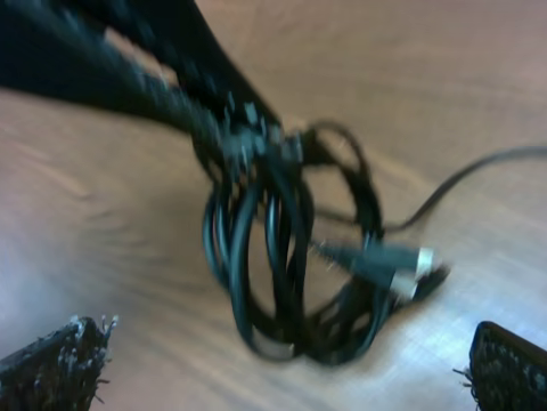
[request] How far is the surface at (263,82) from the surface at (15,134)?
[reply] 348 millimeters
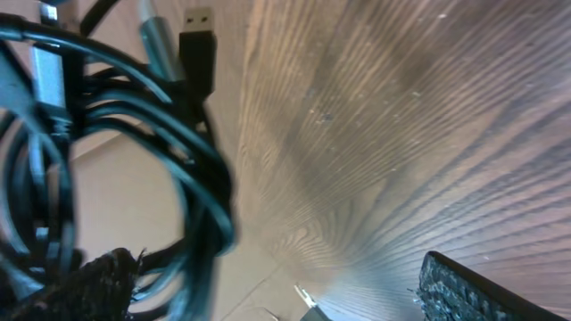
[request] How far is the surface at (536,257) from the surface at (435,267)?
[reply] 127 millimeters
